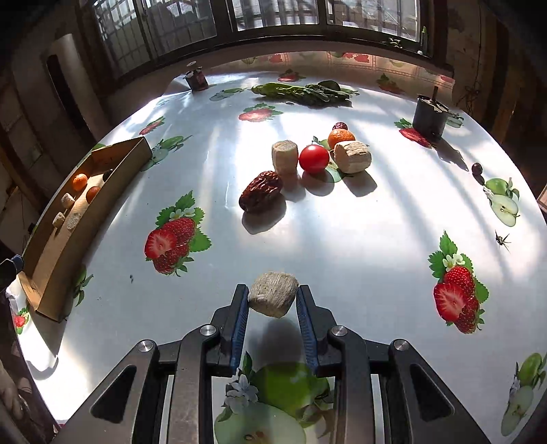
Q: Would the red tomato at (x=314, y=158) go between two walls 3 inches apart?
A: yep
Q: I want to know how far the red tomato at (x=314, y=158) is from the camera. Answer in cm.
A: 19.2 centimeters
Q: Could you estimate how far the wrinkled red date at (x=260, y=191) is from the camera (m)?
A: 0.175 meters
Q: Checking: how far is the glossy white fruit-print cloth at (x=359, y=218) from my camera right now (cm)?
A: 17.2 centimeters
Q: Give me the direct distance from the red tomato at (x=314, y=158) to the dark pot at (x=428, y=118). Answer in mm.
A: 233 millimeters
